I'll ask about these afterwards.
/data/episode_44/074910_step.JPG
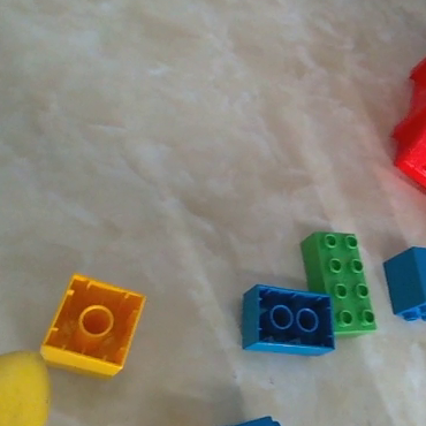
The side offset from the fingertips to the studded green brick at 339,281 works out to 0.040 m to the right.
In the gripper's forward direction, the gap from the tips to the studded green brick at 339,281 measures 0.159 m.
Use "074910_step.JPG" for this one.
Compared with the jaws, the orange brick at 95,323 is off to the left.
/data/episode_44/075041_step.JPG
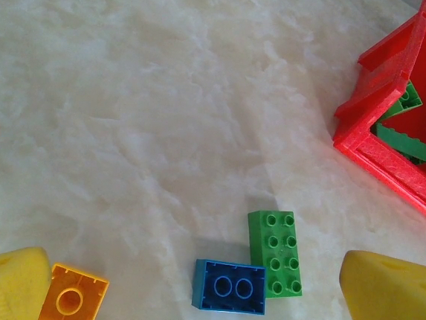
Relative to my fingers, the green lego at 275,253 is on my right.
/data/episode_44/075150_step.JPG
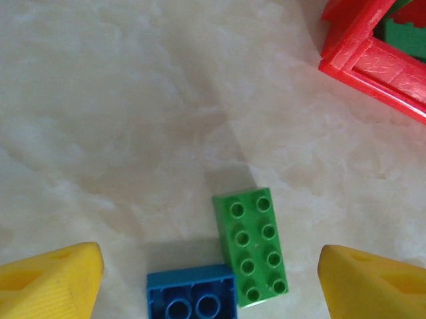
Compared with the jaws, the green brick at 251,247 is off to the right.
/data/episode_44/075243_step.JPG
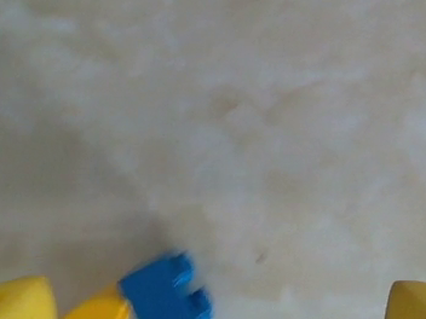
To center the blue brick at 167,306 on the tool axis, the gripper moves 0.019 m to the left and 0.057 m down.
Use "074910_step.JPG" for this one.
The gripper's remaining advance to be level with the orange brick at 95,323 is 0.080 m.
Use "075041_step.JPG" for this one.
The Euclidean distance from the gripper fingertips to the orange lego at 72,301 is 0.102 m.
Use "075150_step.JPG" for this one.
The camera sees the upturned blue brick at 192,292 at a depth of 0.141 m.
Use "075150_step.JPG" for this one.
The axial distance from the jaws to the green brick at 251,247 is 0.044 m.
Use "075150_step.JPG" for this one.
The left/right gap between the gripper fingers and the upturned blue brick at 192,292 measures 0.010 m to the left.
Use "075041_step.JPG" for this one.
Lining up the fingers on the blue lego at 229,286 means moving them 0.024 m to the right and 0.097 m down.
